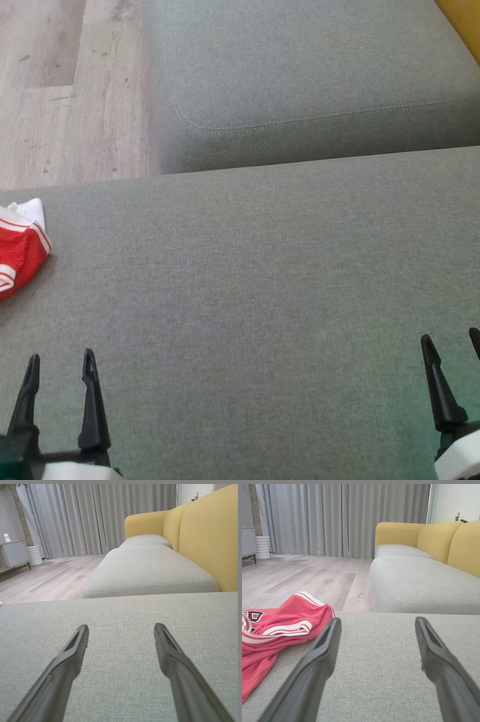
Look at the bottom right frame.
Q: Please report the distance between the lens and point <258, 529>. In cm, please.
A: Estimated at 304.5cm.
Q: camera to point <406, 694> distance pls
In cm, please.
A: 21.9cm from the camera.
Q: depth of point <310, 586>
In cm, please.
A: I'd say 191.3cm.
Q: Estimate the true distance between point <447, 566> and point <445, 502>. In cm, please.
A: I get 188.3cm.
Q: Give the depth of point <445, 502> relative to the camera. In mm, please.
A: The depth is 2538mm.
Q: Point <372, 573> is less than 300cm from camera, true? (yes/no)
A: yes
